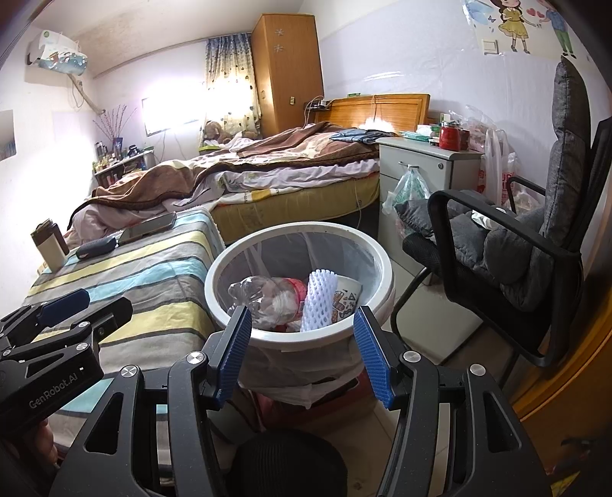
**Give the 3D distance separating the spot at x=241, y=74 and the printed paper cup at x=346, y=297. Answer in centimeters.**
~302.2 centimeters.

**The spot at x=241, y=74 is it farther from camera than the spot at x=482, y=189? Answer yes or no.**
Yes.

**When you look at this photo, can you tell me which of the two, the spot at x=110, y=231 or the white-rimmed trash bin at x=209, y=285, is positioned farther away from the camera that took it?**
The spot at x=110, y=231.

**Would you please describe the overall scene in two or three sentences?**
This is a lived-in bedroom with an unmade bed, a tall wooden wardrobe and a patterned curtain by a bright window. In the foreground, a black gripper with blue fingertips is in front of a lined trash bin holding some rubbish. A striped cloth covers a surface on the left, and a black chair with grey cushions stands on the right.

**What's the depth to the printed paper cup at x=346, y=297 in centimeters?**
~32.3 centimeters.

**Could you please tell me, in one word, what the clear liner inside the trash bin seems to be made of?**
Plastic

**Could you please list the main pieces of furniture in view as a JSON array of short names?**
["bed", "wardrobe", "bedside cabinet", "chair"]

